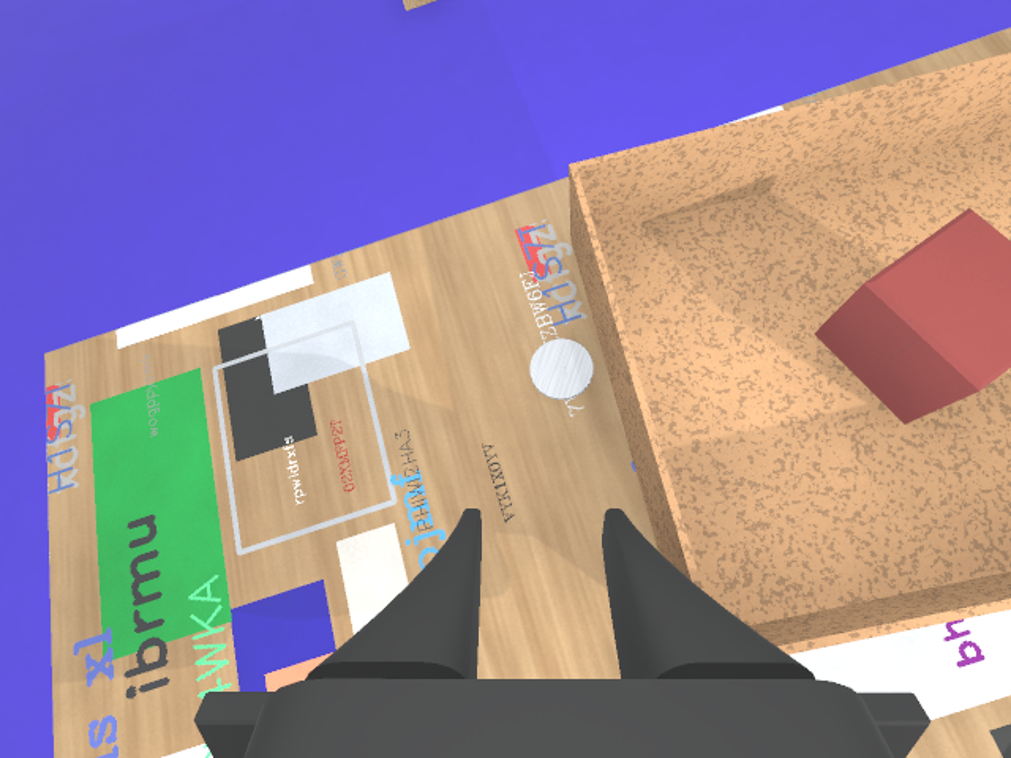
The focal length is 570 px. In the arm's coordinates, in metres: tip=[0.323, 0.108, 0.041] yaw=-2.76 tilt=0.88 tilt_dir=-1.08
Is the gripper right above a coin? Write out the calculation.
Coin: pixel (561, 368)
Going straight down, the gripper lands at: (547, 531)
Gap right in the picture ~ 0.005 m
Gap up in the picture ~ 0.054 m
Picture right, in the arm's axes = (cos(yaw), sin(yaw)) = (cos(-2.76), sin(-2.76)) = (-0.928, -0.372)
Picture up, in the arm's axes = (-sin(yaw), cos(yaw)) = (0.372, -0.928)
Move = gap right * picture right + gap up * picture up = 0.005 * (-0.928, -0.372) + 0.054 * (0.372, -0.928) = (0.015, -0.052) m
Goal = tip + move = (0.323, 0.108) + (0.015, -0.052) = (0.338, 0.056) m
Distance to move = sqrt(0.015**2 + (-0.052)**2) = 0.054 m
Lined up (within 0.02 m)? 0.054 >= 0.02, so no
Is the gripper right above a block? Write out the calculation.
Block: pixel (931, 321)
Going straight down, the gripper lands at: (547, 531)
Gap right in the picture ~ 0.103 m
Gap up in the picture ~ 0.050 m
Picture right, in the arm's axes = (cos(yaw), sin(yaw)) = (cos(-2.76), sin(-2.76)) = (-0.928, -0.372)
Picture up, in the arm's axes = (-sin(yaw), cos(yaw)) = (0.372, -0.928)
Move = gap right * picture right + gap up * picture up = 0.103 * (-0.928, -0.372) + 0.050 * (0.372, -0.928) = (-0.077, -0.085) m
Goal = tip + move = (0.323, 0.108) + (-0.077, -0.085) = (0.246, 0.023) m
Distance to move = sqrt((-0.077)**2 + (-0.085)**2) = 0.115 m
Lined up (within 0.02 m)? 0.115 >= 0.02, so no
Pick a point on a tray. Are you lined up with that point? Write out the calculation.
Tray: pixel (755, 379)
Going straight down, the gripper lands at: (547, 531)
Gap right in the picture ~ 0.070 m
Gap up in the picture ~ 0.047 m
Picture right, in the arm's axes = (cos(yaw), sin(yaw)) = (cos(-2.76), sin(-2.76)) = (-0.928, -0.372)
Picture up, in the arm's axes = (-sin(yaw), cos(yaw)) = (0.372, -0.928)
Move = gap right * picture right + gap up * picture up = 0.070 * (-0.928, -0.372) + 0.047 * (0.372, -0.928) = (-0.047, -0.070) m
Goal = tip + move = (0.323, 0.108) + (-0.047, -0.070) = (0.276, 0.038) m
Distance to move = sqrt((-0.047)**2 + (-0.070)**2) = 0.084 m
Lined up (within 0.02 m)? 0.084 >= 0.02, so no
